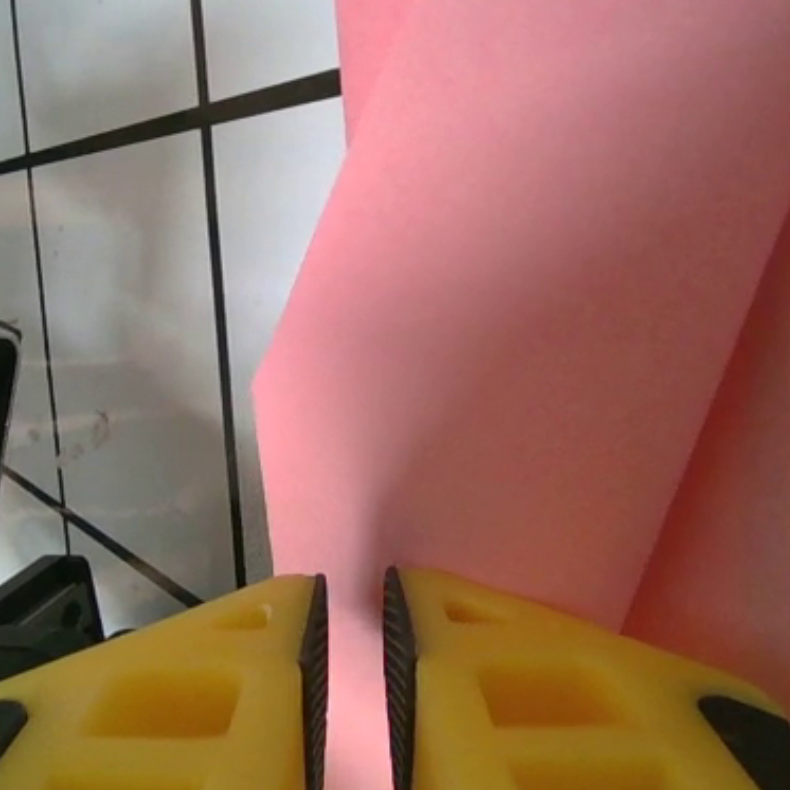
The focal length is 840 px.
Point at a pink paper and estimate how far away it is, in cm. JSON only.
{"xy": [602, 90], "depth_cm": 7.7}
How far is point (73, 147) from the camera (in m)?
0.20
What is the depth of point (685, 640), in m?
0.09
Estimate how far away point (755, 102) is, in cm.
7.1
